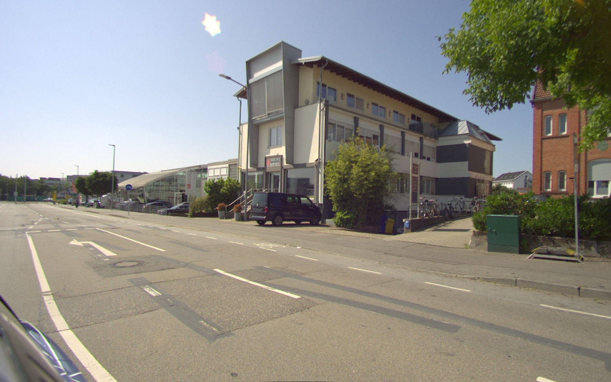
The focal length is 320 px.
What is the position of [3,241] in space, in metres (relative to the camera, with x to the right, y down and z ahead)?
(-12.74, 2.14, 13.59)

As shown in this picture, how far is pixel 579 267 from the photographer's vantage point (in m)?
7.40

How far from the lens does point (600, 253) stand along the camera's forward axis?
25.6ft

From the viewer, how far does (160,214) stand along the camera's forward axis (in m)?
31.6

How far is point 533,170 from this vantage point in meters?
25.5

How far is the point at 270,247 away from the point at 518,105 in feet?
30.8

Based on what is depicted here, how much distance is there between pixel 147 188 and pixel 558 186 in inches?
2512

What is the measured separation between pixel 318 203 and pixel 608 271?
52.2 feet

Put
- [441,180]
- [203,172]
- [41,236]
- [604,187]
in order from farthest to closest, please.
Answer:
[203,172], [441,180], [604,187], [41,236]

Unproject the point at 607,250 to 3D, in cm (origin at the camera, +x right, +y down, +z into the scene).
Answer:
(747, 143, 774)

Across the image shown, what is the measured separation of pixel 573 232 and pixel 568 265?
45.9 inches

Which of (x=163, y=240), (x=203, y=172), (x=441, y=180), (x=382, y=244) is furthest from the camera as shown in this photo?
(x=203, y=172)

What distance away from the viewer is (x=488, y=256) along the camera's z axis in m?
9.26

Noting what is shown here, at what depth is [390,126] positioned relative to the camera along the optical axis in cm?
3031

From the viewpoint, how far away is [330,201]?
23218 mm

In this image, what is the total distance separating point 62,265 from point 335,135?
1821 cm

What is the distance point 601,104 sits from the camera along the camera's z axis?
9.97m

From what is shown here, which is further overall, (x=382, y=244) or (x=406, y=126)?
(x=406, y=126)

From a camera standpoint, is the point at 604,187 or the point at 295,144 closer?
the point at 295,144

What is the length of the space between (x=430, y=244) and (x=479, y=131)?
30.8 m

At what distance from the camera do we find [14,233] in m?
17.1

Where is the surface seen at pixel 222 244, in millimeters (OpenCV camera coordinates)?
(-3245, 2226, 13185)

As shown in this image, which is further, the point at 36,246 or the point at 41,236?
the point at 41,236
